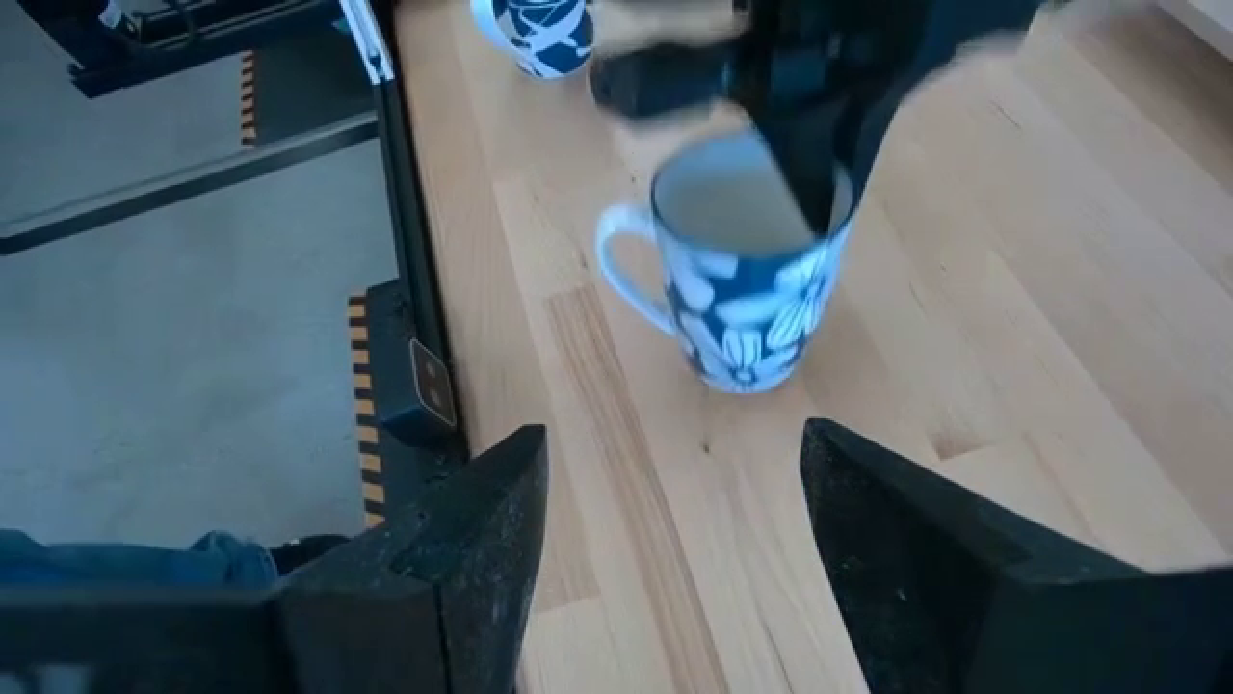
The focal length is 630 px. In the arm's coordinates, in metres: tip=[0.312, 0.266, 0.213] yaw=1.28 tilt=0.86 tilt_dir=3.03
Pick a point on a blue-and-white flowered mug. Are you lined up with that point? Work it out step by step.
Blue-and-white flowered mug: at (542, 29)
Where the gripper would land if lowered vertically: (726, 594)
Gap right in the image ≈ -0.100 m
Gap up in the image ≈ 0.378 m
Image right, in the arm's axes = (cos(yaw), sin(yaw)) = (cos(1.28), sin(1.28)) = (0.287, 0.958)
Image up, in the arm's axes = (-sin(yaw), cos(yaw)) = (-0.958, 0.287)
Move = gap right × image right + gap up × image up = -0.100 × (0.287, 0.958) + 0.378 × (-0.958, 0.287) = (-0.391, 0.013) m
Target = tip + move = (0.312, 0.266) + (-0.391, 0.013) = (-0.079, 0.279) m
Distance to move = √((-0.391)² + 0.013²) = 0.391 m
Lined up (within 0.02 m)? 0.391 ≥ 0.02, so no
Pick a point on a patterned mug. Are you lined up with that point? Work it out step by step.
Patterned mug: at (752, 266)
Where the gripper would land if lowered vertically: (726, 594)
Gap right in the image ≈ 0.023 m
Gap up in the image ≈ 0.102 m
Image right, in the arm's axes = (cos(yaw), sin(yaw)) = (cos(1.28), sin(1.28)) = (0.287, 0.958)
Image up, in the arm's axes = (-sin(yaw), cos(yaw)) = (-0.958, 0.287)
Move = gap right × image right + gap up × image up = 0.023 × (0.287, 0.958) + 0.102 × (-0.958, 0.287) = (-0.091, 0.051) m
Target = tip + move = (0.312, 0.266) + (-0.091, 0.051) = (0.221, 0.317) m
Distance to move = √((-0.091)² + 0.051²) = 0.104 m
Lined up (within 0.02 m)? 0.104 ≥ 0.02, so no
